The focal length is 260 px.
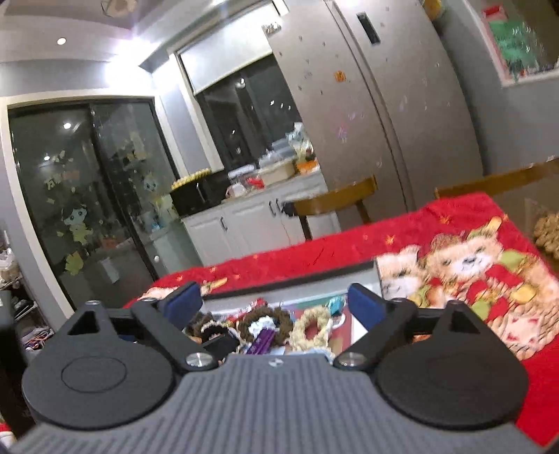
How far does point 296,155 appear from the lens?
205.4cm

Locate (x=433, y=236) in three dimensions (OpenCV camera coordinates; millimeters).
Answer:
(274, 26, 397)

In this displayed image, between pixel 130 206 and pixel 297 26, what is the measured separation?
71.30 inches

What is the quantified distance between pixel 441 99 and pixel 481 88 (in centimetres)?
24.8

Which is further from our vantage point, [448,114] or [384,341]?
[448,114]

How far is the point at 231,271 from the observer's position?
638mm

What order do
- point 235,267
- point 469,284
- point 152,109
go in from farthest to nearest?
point 152,109
point 235,267
point 469,284

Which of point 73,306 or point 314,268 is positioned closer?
point 314,268

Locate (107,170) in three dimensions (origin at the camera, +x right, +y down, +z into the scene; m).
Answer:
(-1.357, -0.412, 1.753)

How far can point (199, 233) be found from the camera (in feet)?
7.33

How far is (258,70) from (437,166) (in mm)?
1720

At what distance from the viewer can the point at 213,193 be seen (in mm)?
2117

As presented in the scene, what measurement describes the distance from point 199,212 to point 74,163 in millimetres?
1147

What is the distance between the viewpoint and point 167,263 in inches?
85.67

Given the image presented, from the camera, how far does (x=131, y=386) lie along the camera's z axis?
4.1 centimetres

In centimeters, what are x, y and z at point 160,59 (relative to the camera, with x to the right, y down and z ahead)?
(-123.6, -173.2, 218.4)

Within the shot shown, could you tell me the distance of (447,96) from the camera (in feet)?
3.39

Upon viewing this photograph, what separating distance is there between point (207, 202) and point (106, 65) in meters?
1.69

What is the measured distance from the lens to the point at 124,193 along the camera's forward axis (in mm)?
1882

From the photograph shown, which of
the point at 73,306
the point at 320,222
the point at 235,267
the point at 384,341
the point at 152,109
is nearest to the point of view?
the point at 384,341

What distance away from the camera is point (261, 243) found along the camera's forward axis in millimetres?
2070

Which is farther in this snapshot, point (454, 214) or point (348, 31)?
point (348, 31)

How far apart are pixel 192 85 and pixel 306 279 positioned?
2503 millimetres
